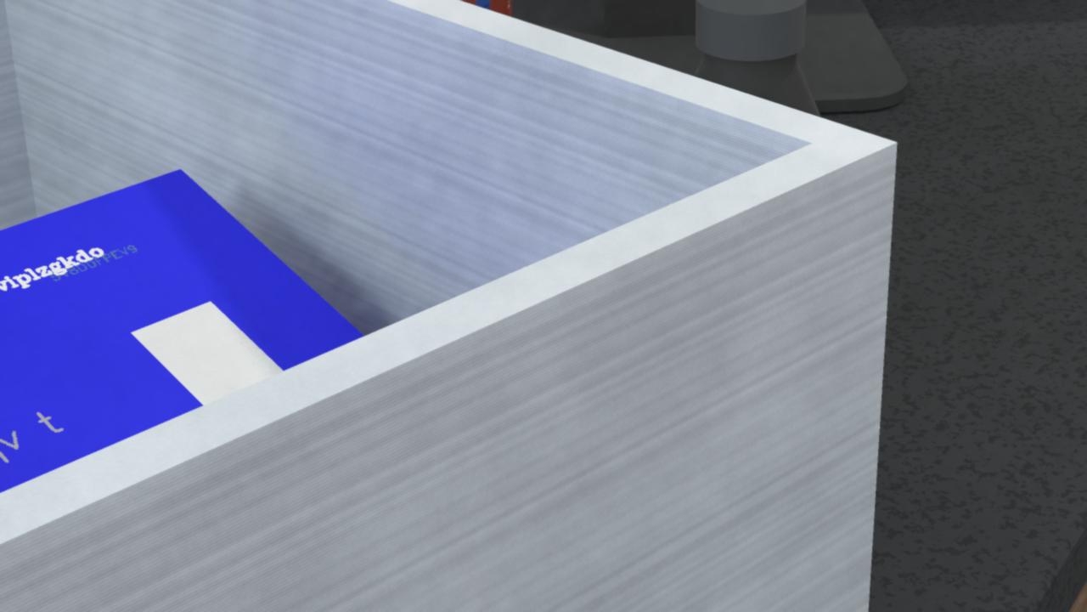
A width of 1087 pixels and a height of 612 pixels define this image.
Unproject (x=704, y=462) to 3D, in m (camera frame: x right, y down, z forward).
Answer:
(0.035, 0.035, 0.440)

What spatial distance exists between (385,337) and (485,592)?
6.1cm

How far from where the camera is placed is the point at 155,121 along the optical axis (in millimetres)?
668

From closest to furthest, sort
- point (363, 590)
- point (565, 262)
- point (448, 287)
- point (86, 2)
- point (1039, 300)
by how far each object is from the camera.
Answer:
1. point (363, 590)
2. point (565, 262)
3. point (448, 287)
4. point (86, 2)
5. point (1039, 300)

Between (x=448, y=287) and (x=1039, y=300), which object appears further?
(x=1039, y=300)

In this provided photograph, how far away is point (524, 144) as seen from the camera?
529mm

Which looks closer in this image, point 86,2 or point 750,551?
point 750,551

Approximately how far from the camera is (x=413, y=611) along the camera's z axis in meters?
0.388

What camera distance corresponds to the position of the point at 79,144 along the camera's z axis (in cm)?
71.3

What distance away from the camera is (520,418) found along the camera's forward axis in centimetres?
39.1

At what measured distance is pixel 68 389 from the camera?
0.525 meters

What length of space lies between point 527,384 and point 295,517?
0.057 meters

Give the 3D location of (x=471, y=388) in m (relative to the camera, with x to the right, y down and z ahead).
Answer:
(-0.014, 0.016, 0.379)

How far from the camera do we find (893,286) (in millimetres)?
767

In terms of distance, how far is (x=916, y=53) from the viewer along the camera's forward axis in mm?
999

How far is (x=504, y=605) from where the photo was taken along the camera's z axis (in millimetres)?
407

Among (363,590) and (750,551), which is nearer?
(363,590)

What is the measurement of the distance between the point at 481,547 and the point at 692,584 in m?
0.074

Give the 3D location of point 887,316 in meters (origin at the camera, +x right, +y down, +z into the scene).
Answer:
(0.129, 0.004, 0.745)

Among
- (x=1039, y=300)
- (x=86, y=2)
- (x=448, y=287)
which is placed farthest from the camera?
(x=1039, y=300)

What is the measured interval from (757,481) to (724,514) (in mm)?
12

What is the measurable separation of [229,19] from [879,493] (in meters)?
0.253

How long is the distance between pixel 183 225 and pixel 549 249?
0.119 m
